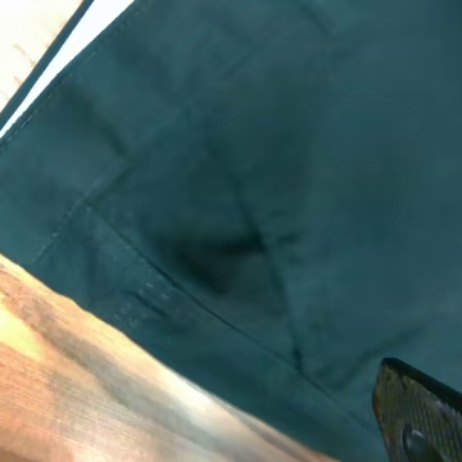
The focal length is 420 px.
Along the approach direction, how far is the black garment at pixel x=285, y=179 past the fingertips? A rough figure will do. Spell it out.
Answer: nine centimetres
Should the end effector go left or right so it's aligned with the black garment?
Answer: right
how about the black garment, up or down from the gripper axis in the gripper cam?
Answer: up
